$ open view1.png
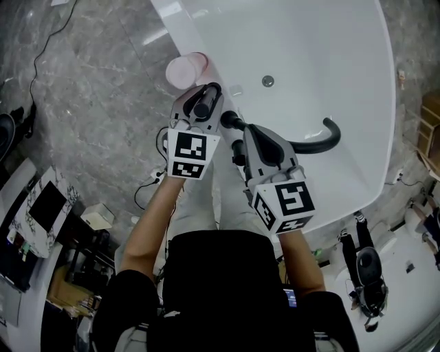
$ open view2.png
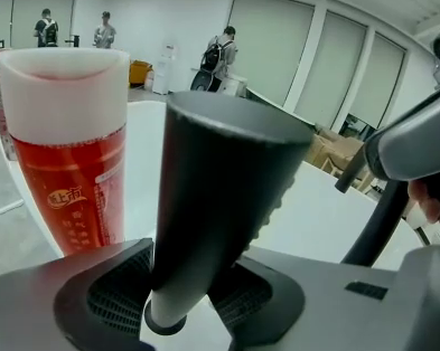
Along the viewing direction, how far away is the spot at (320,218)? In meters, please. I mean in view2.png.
0.75

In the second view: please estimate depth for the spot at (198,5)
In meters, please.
2.58

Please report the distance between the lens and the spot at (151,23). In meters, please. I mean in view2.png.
2.97

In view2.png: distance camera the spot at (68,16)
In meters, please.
2.21

